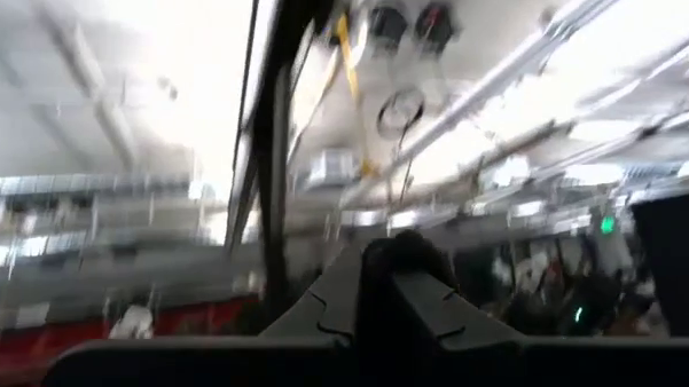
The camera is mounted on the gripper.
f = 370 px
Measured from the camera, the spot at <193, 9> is 1.7 metres away.
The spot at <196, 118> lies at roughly 2.5 metres from the camera.
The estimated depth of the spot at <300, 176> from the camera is 3.1 metres.
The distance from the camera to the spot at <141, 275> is 3.7 metres.
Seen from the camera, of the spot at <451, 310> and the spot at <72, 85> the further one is the spot at <72, 85>.
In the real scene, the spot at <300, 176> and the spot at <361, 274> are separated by 3.1 metres, point to point.
